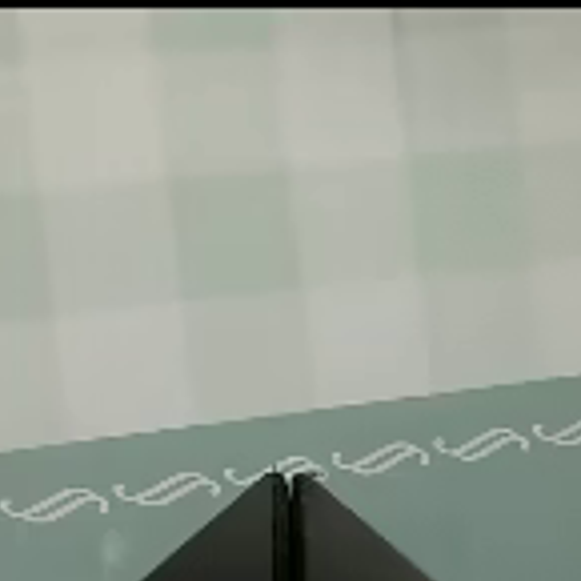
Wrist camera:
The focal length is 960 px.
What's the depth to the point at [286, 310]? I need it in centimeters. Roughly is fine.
31
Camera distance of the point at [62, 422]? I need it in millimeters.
295
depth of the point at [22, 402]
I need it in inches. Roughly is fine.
12
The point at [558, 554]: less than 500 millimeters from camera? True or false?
True
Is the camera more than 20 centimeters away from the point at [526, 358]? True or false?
True
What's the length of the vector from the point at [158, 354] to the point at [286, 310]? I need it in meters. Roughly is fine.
0.04
